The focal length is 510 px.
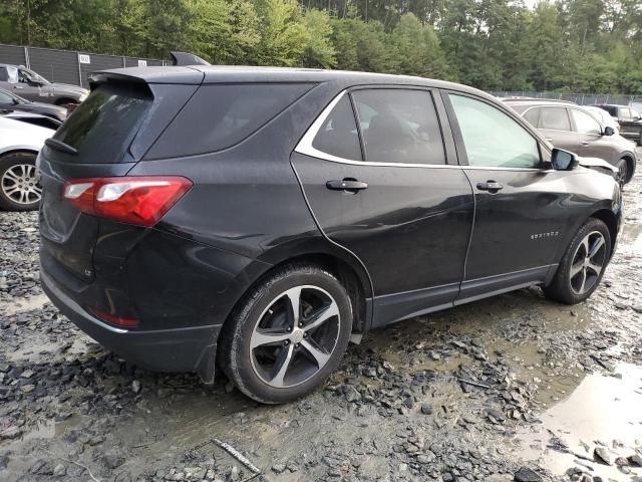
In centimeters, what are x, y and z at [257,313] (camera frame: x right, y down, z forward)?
(-31, 35, 249)

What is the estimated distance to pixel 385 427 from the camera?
104 inches

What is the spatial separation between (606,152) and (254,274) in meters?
10.00

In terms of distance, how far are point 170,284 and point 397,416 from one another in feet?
4.56

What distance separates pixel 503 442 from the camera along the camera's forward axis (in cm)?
259

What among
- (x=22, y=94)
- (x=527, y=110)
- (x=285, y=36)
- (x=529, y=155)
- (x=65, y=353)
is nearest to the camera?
(x=65, y=353)

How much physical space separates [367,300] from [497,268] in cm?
116

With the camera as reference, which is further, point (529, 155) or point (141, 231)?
point (529, 155)

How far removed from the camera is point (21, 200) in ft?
20.5

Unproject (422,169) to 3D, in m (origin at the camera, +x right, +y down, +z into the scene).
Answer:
(0.60, -0.43, 3.05)

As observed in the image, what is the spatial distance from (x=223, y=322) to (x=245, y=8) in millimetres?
39922

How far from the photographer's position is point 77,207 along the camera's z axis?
230cm

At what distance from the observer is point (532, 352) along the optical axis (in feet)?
11.6

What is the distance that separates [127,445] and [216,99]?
1668 mm

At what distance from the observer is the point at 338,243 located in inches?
105

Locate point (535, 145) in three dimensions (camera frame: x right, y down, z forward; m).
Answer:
(1.59, -0.71, 3.83)

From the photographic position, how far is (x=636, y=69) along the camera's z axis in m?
70.6

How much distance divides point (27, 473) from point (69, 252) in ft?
3.17

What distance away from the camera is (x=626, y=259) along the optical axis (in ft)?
19.5

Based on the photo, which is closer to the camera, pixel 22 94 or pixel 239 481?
pixel 239 481

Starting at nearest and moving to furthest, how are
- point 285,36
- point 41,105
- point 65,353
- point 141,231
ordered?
1. point 141,231
2. point 65,353
3. point 41,105
4. point 285,36

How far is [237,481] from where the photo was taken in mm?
2221

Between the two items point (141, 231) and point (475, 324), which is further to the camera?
point (475, 324)
